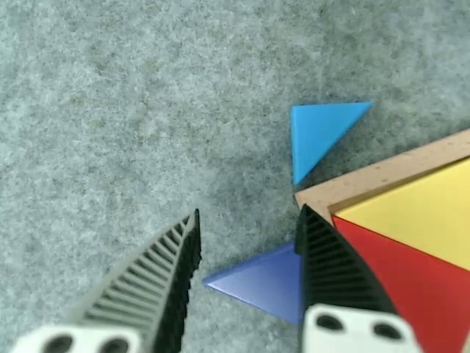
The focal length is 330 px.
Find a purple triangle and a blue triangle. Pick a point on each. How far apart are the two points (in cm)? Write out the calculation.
Purple triangle: pixel (261, 283), depth ≈ 14.5 cm
Blue triangle: pixel (319, 132), depth ≈ 14.3 cm
Gap in the image plane ≈ 7.0 cm
Depth gap = 14.5 - 14.3 = 0.2 cm
Straight-line distance = √(gap in the image plane² + depth gap²) = √(7.0² + 0.2²) = 7.0 cm
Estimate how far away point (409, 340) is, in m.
0.070
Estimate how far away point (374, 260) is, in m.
0.136
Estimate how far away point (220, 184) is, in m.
0.159
